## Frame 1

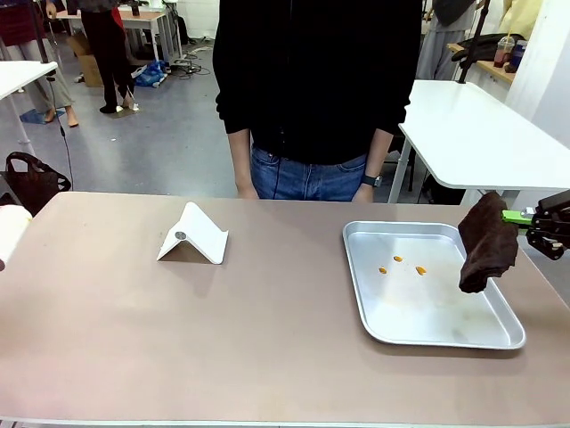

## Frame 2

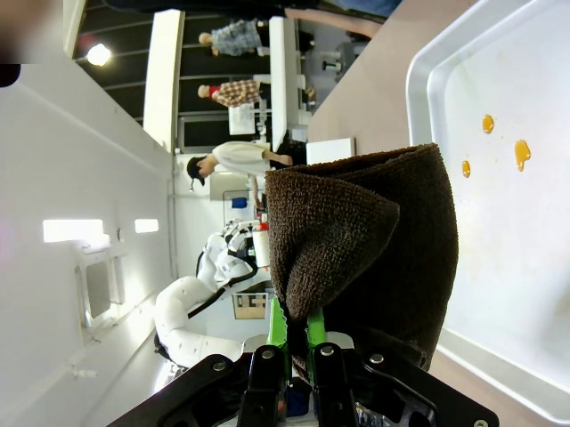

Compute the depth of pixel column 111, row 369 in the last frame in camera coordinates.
106.1 in
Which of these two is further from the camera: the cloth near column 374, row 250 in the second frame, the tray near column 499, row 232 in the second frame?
the tray
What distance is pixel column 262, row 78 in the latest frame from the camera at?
201.7 in
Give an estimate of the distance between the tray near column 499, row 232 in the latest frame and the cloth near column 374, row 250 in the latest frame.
9.2 in
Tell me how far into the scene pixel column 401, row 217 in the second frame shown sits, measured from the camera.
5.1 in
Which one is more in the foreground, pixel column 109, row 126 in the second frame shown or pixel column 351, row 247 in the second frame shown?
pixel column 351, row 247 in the second frame shown
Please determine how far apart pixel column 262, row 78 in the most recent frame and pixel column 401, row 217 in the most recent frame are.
218.4 in
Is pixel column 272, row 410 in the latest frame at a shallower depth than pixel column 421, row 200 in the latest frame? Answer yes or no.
yes
